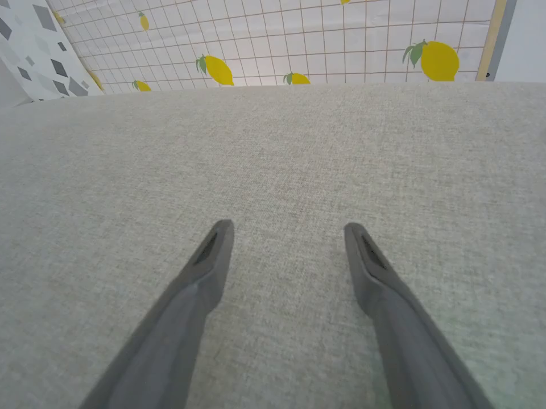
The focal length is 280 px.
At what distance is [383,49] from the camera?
633mm

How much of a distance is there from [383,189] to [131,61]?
106.2 centimetres

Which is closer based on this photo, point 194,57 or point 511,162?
point 511,162

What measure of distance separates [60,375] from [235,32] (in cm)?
81.7

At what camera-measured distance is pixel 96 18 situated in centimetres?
85.8

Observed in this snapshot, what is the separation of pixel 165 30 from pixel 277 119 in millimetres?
807

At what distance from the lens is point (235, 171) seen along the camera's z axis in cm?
16.7

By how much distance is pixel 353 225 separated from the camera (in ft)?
0.34

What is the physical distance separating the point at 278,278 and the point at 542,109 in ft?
0.64

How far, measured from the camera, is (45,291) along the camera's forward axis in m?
0.13

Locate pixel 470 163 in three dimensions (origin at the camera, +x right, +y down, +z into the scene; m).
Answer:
(0.100, -0.021, 0.139)

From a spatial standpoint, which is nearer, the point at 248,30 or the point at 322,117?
the point at 322,117

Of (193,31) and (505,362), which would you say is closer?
(505,362)

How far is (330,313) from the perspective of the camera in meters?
0.10

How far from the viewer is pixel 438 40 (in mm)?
579

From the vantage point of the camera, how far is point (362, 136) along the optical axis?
173mm

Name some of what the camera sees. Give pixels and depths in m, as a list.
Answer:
- lemon-print tiled wall (313,45): 0.686 m

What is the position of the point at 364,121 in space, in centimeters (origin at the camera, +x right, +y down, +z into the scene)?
(6.1, -5.5, 18.6)
